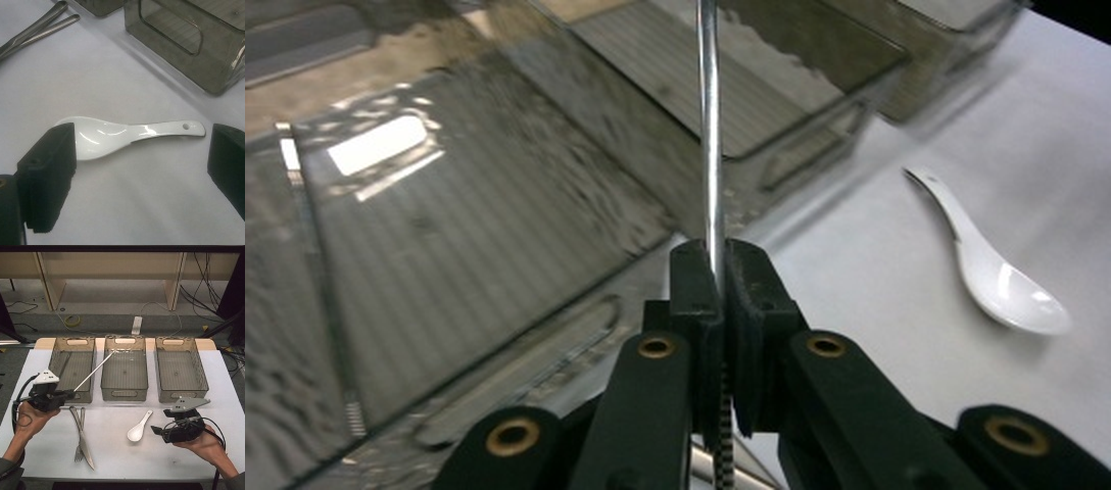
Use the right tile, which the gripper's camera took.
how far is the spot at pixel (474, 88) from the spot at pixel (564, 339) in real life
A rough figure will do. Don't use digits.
Twenty-one centimetres
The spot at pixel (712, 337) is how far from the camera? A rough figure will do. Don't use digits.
Eight centimetres
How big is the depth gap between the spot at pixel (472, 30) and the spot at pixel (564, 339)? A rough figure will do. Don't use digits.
Seven centimetres
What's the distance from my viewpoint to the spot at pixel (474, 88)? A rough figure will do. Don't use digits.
Thirty centimetres
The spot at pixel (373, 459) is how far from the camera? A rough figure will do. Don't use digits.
Thirteen centimetres
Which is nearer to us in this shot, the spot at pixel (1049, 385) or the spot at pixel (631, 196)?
The spot at pixel (631, 196)
